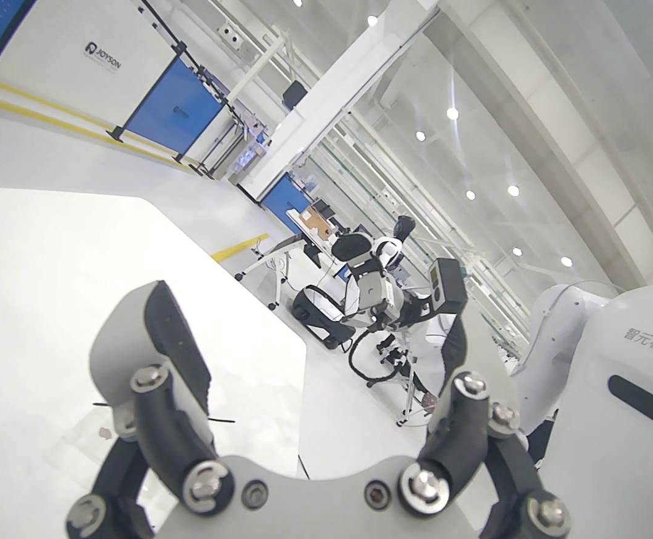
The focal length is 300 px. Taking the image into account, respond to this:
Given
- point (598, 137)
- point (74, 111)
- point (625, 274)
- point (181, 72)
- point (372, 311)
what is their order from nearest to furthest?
point (372, 311) → point (74, 111) → point (181, 72) → point (598, 137) → point (625, 274)

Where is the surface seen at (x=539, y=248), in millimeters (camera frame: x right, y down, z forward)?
(3717, -368, 5134)

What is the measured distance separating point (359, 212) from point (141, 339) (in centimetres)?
614.4

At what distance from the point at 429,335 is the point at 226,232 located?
131.52 inches

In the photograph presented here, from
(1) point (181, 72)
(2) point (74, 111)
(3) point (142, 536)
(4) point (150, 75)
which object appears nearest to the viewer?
(3) point (142, 536)

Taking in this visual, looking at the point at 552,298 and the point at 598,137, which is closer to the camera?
the point at 552,298

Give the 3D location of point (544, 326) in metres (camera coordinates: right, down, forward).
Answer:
(0.392, 0.102, 0.519)

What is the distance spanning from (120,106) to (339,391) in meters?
3.346

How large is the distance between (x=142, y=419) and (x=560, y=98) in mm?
4642

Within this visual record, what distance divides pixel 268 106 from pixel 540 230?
514.8cm

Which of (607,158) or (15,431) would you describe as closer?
(15,431)

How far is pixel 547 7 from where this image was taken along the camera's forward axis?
2.638m

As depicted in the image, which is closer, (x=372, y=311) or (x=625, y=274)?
(x=372, y=311)

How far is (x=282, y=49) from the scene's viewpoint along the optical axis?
4.891 metres

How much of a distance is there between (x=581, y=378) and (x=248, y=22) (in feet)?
20.027

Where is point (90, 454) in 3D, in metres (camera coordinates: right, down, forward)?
(-0.212, 0.165, 0.233)

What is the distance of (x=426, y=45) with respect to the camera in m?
4.036

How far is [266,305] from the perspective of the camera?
2.621 metres

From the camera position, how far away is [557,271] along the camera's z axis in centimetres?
521.4

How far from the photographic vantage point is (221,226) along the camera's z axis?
349.1cm

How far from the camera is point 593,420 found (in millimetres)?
319

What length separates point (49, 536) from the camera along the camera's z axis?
170 mm

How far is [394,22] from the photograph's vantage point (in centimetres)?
341.5
